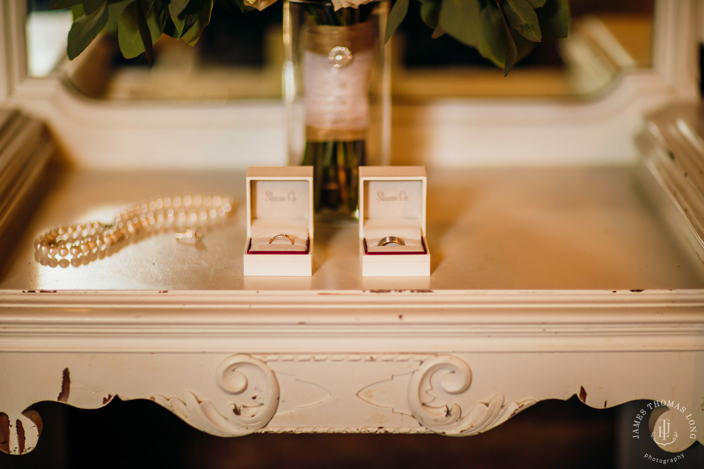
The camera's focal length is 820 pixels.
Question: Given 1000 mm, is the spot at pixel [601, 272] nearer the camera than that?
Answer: yes

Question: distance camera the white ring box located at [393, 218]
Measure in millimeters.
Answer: 661

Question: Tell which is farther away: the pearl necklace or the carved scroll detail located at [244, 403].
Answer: pearl necklace

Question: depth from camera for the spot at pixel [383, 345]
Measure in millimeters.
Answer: 594

